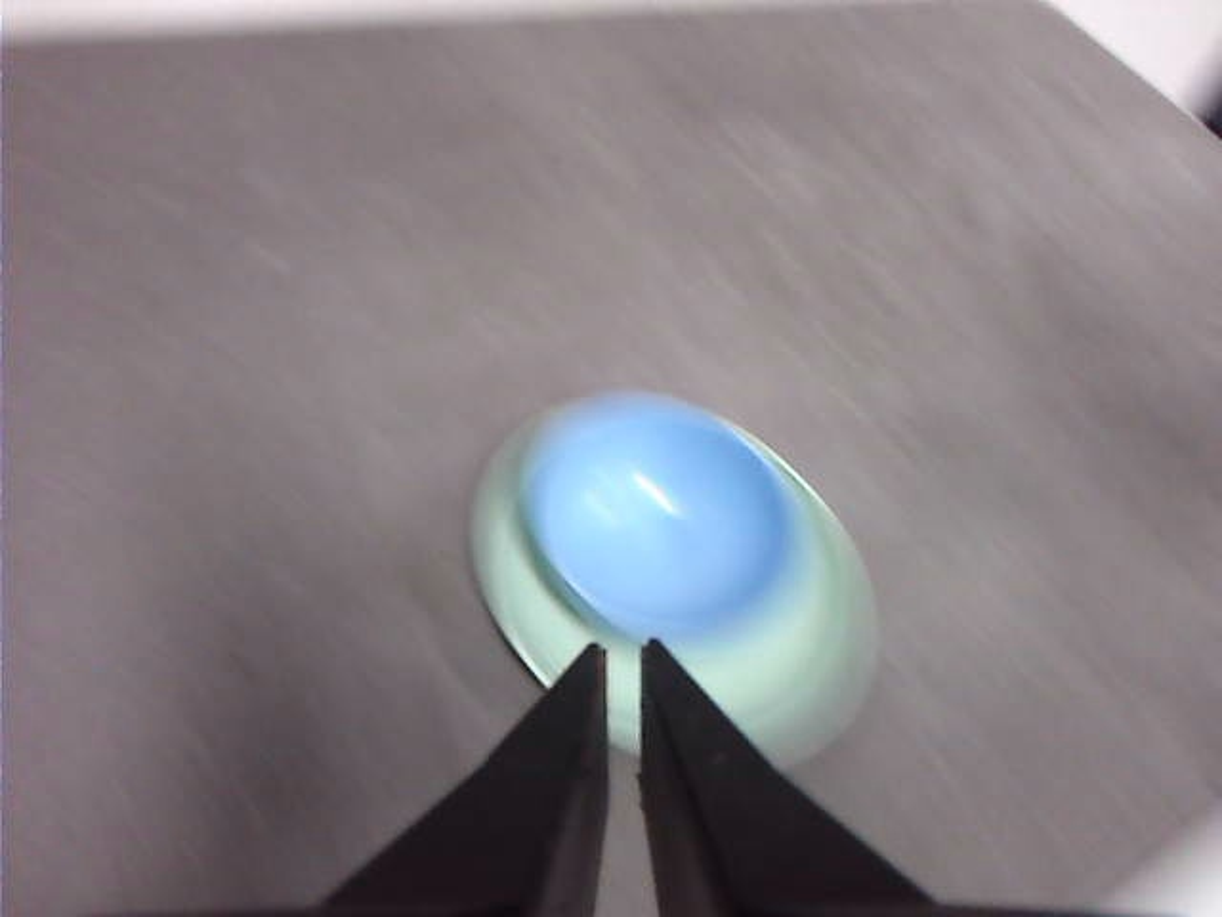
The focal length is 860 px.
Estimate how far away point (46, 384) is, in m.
0.471
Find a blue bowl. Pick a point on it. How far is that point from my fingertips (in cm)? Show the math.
Where the fingertips would meet: pixel (632, 668), depth ≈ 12.3 cm
Blue bowl: pixel (659, 516), depth ≈ 48.3 cm
Ahead = object depth − fingertip depth = 48.3 − 12.3 = 36.0 cm
Right of the fingertips ≈ 1.8 cm
Down from the fingertips ≈ 0.2 cm
Distance = √(ahead² + right² + down²) = √(36.0² + 1.8² + 0.2²) = 36.0 cm
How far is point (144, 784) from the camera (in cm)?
36.3
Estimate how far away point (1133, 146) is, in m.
0.903
